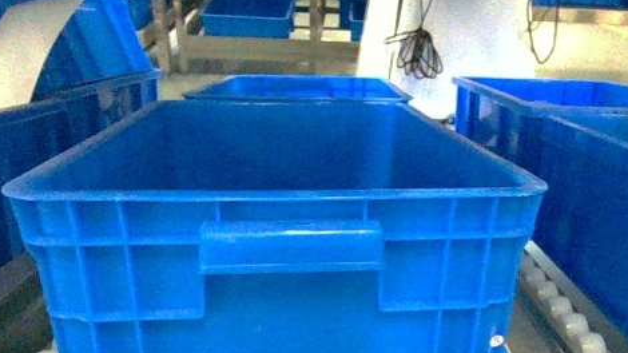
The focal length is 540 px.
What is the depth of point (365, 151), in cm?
72.6
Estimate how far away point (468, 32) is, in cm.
145.0
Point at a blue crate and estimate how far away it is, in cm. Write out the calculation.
Pixel: (237, 254)
Edge pixels: (40, 271), (525, 240)
Apparent size = √((525 − 40)² + (271 − 240)²) = 486 px
Physical size ≈ 29.0 cm
Depth = focal length × physical size ÷ apparent size = 540 × 29.0 ÷ 486 = 32.2 cm
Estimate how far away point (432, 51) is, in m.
1.443
